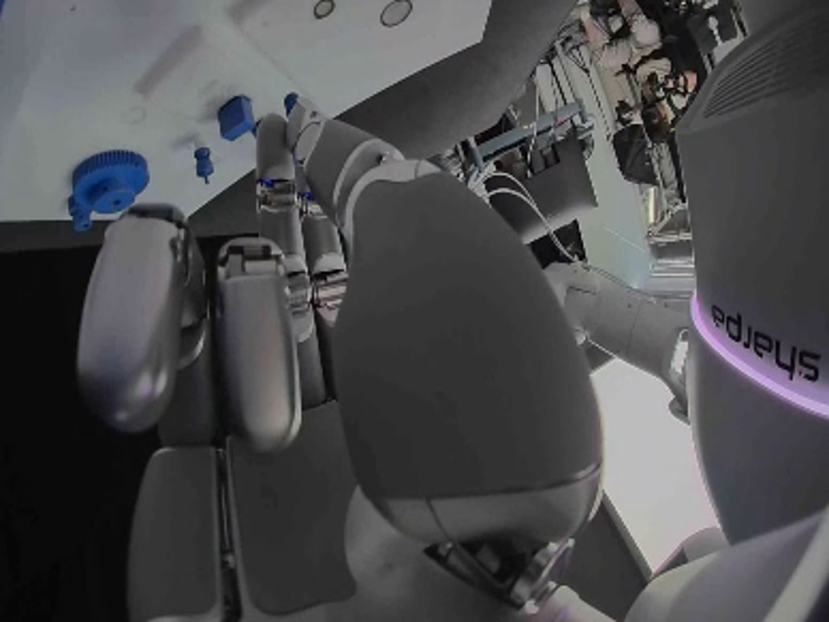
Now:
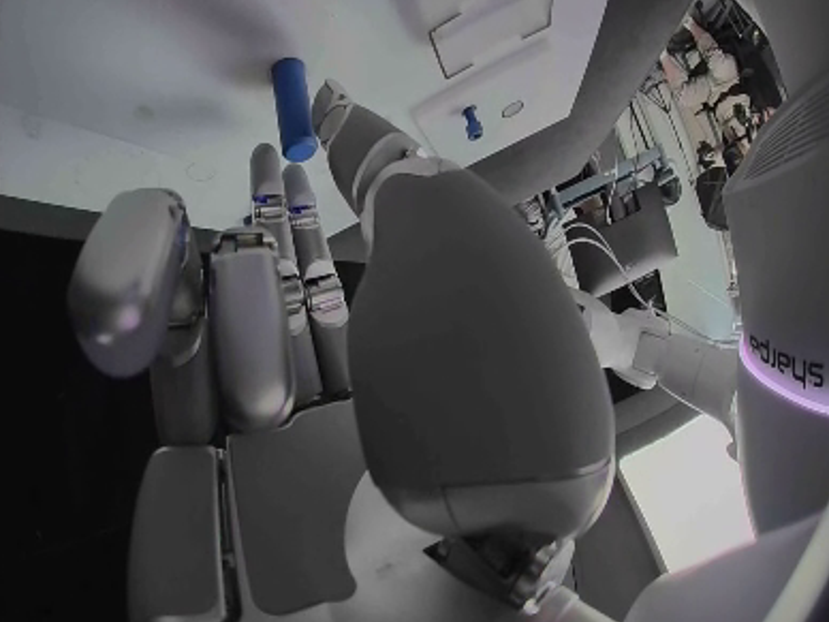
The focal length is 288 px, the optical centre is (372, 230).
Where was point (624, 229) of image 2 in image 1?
[544, 181]
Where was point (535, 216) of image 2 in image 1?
[455, 171]
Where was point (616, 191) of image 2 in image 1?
[535, 144]
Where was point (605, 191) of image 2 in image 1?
[525, 144]
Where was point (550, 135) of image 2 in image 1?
[460, 68]
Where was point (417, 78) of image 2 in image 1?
out of view
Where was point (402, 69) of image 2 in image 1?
out of view
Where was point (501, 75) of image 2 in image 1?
out of view
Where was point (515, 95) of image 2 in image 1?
out of view
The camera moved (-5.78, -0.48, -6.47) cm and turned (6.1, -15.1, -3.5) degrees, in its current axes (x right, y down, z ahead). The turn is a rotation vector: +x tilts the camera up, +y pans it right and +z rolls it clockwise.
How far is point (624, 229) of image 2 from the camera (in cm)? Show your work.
Same point in image 1: (544, 181)
Lens distortion: too large to triangulate
Depth by eye ≈ 113.5 cm
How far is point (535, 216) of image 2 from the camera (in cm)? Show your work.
Same point in image 1: (455, 171)
Lens distortion: too large to triangulate
Depth by eye ≈ 152.6 cm
